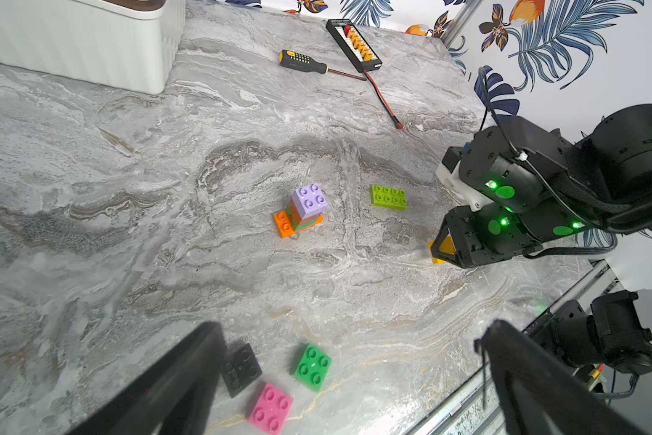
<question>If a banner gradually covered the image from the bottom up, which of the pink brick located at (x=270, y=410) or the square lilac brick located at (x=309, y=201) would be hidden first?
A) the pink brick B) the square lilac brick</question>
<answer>A)</answer>
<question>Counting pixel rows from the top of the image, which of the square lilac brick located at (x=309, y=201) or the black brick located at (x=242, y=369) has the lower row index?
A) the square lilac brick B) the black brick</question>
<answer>A)</answer>
